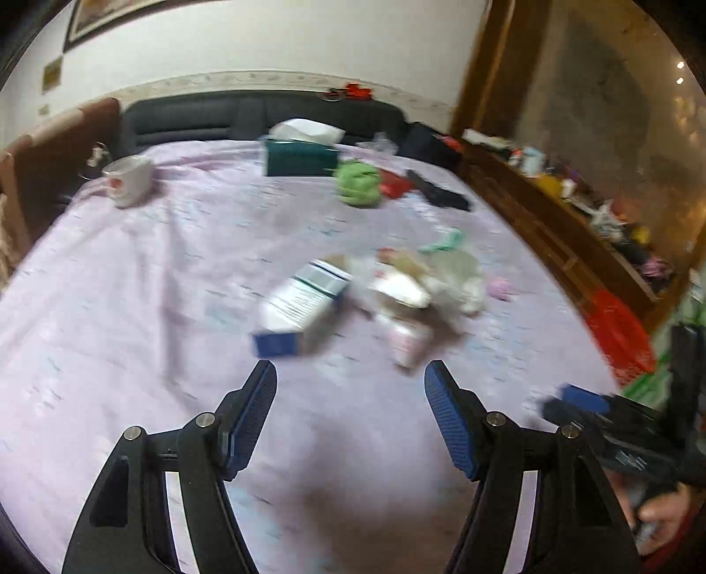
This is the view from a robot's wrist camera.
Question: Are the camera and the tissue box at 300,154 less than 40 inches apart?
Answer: yes

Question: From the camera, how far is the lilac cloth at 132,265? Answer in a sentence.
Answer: The lilac cloth at 132,265 lies at roughly 8.9 inches from the camera.

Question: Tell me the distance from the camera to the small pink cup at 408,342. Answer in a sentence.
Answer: The camera is separated from the small pink cup at 408,342 by 7.9 inches.

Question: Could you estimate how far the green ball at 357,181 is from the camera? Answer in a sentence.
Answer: From the lens, the green ball at 357,181 is about 15.6 inches away.

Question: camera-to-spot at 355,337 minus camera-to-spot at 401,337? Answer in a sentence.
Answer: Behind the spot at 401,337, at a greater camera distance, sits the spot at 355,337, by 1.2 inches.

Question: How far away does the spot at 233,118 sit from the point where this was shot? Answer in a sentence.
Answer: The spot at 233,118 lies at roughly 44.8 inches from the camera.

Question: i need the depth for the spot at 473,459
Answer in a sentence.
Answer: From the viewpoint of this photo, the spot at 473,459 is 2.4 inches away.

